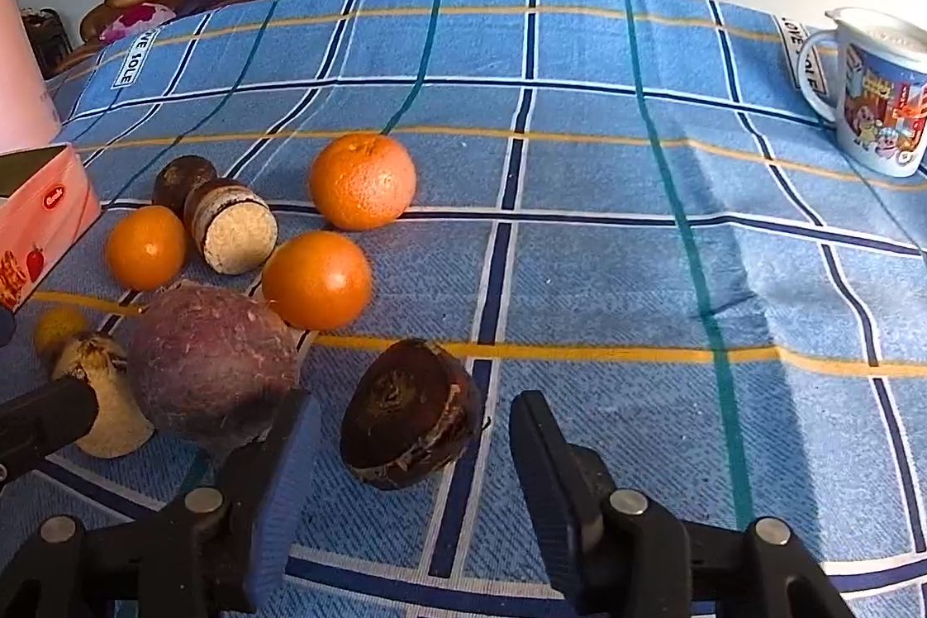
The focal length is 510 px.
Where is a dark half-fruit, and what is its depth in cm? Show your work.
Position in the image: (409, 423)
Edges: (350, 471), (462, 364)
Size in the image = √((462 - 350)² + (471 - 364)²) = 155 px
True size ≈ 3.9 cm
Distance = focal length × true size / size in the image = 510 × 3.9 / 155 = 12.8 cm
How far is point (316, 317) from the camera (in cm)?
16.7
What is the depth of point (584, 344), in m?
0.158
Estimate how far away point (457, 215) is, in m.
0.223
